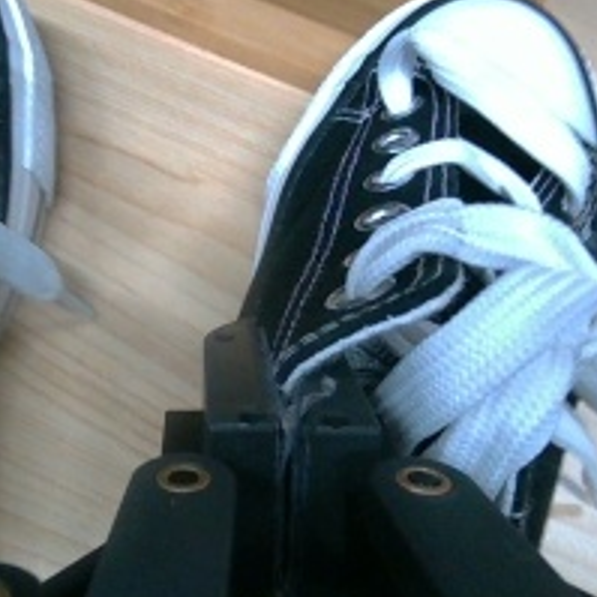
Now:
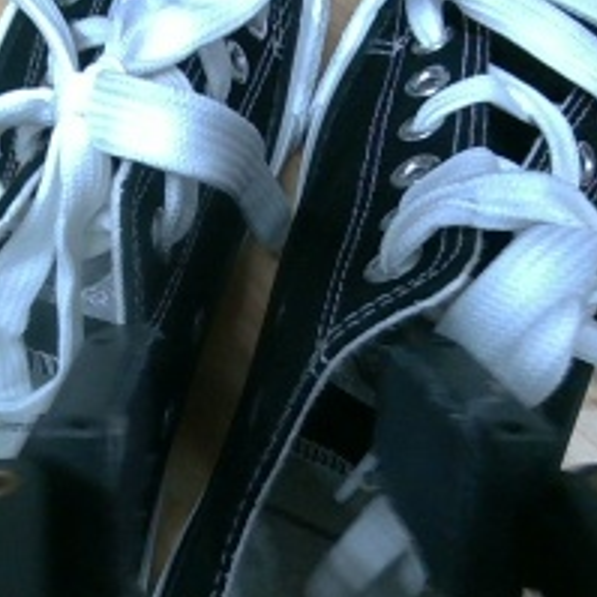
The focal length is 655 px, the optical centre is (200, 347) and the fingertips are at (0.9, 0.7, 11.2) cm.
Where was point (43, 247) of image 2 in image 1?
out of view
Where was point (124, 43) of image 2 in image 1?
out of view
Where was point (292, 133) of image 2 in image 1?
[33, 187]
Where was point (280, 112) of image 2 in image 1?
[7, 169]
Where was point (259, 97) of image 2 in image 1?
out of view
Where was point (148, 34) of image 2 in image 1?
out of view
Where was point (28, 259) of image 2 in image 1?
out of view
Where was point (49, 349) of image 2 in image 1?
out of view
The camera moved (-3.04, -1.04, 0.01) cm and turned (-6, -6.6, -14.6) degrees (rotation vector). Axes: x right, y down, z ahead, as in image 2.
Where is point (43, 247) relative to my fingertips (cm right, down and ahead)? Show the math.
Same point in image 1: out of view, so can't triangulate
Estimated depth ≈ 10.0 cm
Right of the camera = (x − centre x) × depth ÷ focal length = (43 − 200) × 10.0 ÷ 655 = -2.4 cm
Down from the camera = (y − centre y) × depth ÷ focal length = (247 − 347) × 10.0 ÷ 655 = -1.5 cm
Offset = (right, down, depth) − fingertips = (-2.4, -1.5, 10.0) − (0.9, 0.7, 11.2) = (-3.3, -2.2, -1.2) cm
Between the fingers? no
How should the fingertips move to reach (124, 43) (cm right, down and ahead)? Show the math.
Same point in image 1: out of view, so can't triangulate
Estimated depth ≈ 10.2 cm
Right of the camera = (x − centre x) × depth ÷ focal length = (124 − 200) × 10.2 ÷ 655 = -1.2 cm
Down from the camera = (y − centre y) × depth ÷ focal length = (43 − 347) × 10.2 ÷ 655 = -4.7 cm
Offset = (right, down, depth) − fingertips = (-1.2, -4.7, 10.2) − (0.9, 0.7, 11.2) = (-2.1, -5.4, -1.0) cm
Between the fingers? no
